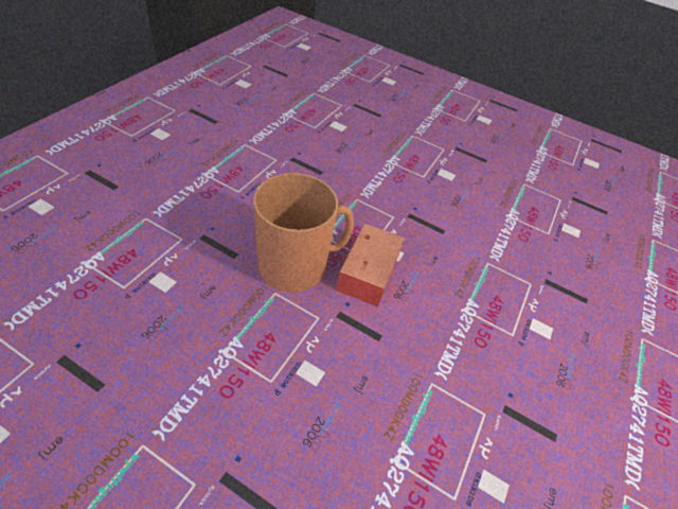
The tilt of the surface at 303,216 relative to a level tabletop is 88°.
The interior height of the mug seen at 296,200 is 11.5 centimeters.
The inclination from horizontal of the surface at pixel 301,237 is 90°.
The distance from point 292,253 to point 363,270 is 9.8 centimeters.
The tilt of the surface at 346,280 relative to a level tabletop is 89°.
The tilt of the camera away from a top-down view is 41°.
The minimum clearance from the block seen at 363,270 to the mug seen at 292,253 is 0.9 centimeters.
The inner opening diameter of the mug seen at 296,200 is 9.1 centimeters.
